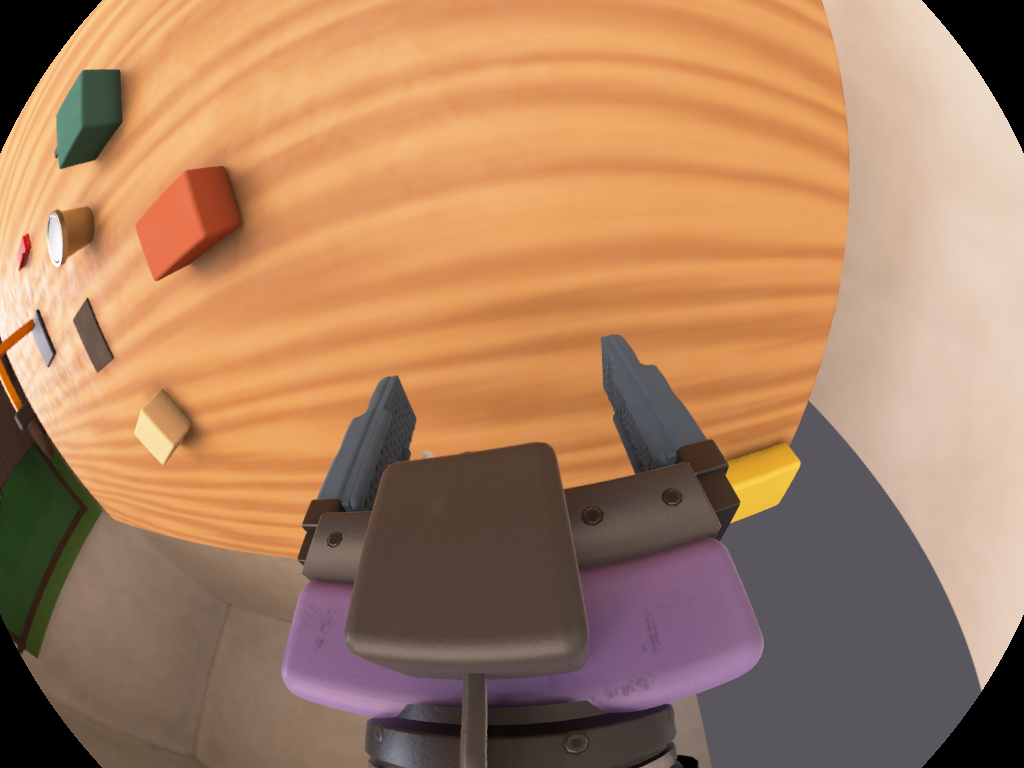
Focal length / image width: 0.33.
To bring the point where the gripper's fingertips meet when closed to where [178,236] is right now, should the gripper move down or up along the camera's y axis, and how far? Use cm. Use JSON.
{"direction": "up", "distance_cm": 10.9}

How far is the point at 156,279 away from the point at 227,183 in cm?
10.3

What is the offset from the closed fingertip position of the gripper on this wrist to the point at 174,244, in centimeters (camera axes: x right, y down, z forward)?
(-25.5, -10.5, -0.8)

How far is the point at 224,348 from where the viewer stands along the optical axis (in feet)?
0.841

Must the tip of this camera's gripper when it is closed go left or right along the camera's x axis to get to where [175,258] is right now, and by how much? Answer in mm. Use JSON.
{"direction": "left", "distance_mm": 258}

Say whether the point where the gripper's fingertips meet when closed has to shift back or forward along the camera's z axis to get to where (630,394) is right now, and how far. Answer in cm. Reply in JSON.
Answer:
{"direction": "back", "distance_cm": 4.7}

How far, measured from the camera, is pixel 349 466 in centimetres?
10.4

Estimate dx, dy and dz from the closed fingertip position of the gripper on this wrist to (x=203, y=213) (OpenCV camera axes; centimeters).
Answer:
(-21.8, -12.1, -0.9)

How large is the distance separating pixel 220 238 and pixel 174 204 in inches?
2.22

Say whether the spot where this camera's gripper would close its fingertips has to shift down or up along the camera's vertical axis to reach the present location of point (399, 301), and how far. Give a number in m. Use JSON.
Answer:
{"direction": "up", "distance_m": 0.062}

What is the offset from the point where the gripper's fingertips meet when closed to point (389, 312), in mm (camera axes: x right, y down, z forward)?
(-93, -55, 94)

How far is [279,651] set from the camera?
119.13 inches

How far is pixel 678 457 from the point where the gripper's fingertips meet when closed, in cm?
9.2

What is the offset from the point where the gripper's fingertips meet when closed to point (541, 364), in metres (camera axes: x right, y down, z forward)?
(0.030, -0.015, 0.128)

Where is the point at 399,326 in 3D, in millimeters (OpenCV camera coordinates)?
(-91, -46, 260)

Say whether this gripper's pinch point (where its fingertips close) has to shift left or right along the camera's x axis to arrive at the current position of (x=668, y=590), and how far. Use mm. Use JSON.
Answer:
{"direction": "right", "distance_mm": 32}

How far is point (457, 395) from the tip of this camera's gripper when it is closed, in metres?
0.149

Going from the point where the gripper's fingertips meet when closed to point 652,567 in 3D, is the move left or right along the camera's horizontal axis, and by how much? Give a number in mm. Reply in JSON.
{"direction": "right", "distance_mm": 30}

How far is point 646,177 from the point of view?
7.89 inches
